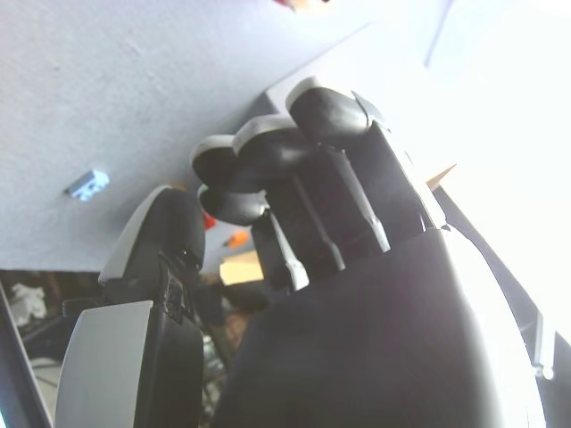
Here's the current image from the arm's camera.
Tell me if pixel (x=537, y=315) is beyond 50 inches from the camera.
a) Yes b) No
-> b
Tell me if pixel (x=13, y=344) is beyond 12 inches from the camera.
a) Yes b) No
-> a
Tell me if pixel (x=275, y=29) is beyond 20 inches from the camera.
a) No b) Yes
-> a
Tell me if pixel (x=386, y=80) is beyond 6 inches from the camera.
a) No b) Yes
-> b
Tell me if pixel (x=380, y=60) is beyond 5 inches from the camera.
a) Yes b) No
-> a
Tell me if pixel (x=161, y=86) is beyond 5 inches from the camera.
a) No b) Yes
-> b
